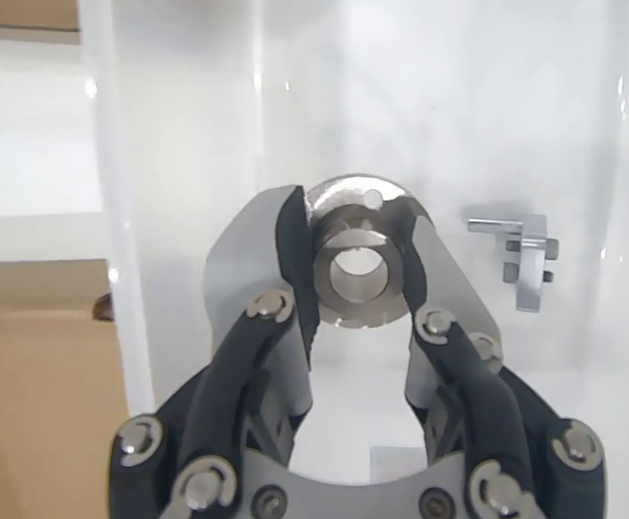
Between the silver flanged hub at (353, 276) and the small metal bracket at (528, 262), the one that lies farther from the camera is the small metal bracket.
The photo places point (289, 27) at a depth of 17.3 cm.
Of point (619, 103) and point (57, 159), the shallower in depth is point (619, 103).
Looking through the camera, point (578, 291) is about 19.0 cm away.
